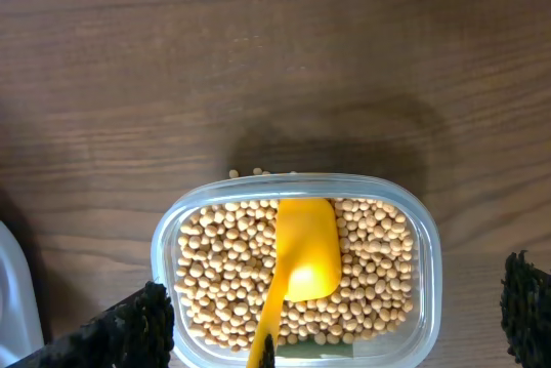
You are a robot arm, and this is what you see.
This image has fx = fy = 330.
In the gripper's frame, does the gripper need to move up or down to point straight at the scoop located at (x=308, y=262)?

down

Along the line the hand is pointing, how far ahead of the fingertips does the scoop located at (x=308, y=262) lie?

about 2.9 inches

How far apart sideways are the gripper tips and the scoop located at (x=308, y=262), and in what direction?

0.3 inches to the left

